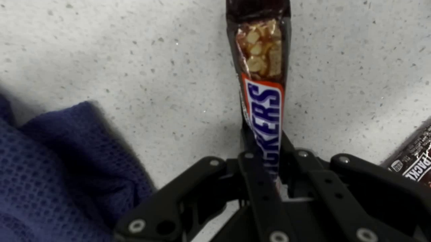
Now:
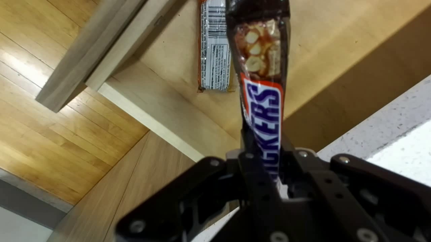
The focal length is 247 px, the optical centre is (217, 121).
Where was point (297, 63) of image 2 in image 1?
out of view
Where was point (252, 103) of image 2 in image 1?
moved
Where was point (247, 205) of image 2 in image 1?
on the gripper
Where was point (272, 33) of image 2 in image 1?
moved
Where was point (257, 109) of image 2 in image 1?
moved
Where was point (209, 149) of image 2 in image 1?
out of view
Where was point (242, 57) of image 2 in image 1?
moved
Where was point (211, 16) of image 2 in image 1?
out of view
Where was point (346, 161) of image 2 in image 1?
on the gripper
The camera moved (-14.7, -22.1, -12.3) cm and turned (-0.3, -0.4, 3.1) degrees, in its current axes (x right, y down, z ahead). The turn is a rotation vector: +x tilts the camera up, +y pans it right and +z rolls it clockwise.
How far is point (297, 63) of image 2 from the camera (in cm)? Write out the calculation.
Same point in image 1: out of view, so can't triangulate
Depth by eye ~ 30.4 cm
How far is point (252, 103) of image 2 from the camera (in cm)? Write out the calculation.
Same point in image 1: it moved, so can't triangulate
Depth by eye ~ 12.9 cm
